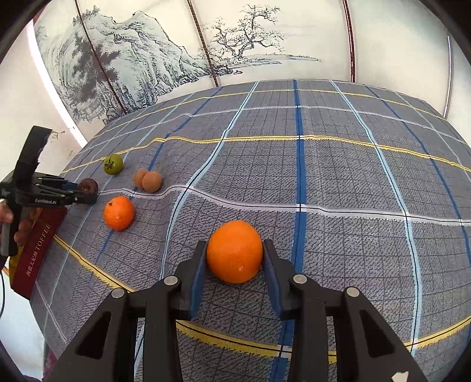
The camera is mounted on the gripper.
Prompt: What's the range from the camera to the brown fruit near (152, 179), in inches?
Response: 7.6 in.

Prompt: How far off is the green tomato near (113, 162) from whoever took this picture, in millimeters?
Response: 249 mm.

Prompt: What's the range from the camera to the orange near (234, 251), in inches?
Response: 3.8 in.

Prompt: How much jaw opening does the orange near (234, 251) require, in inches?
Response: 1.3 in.

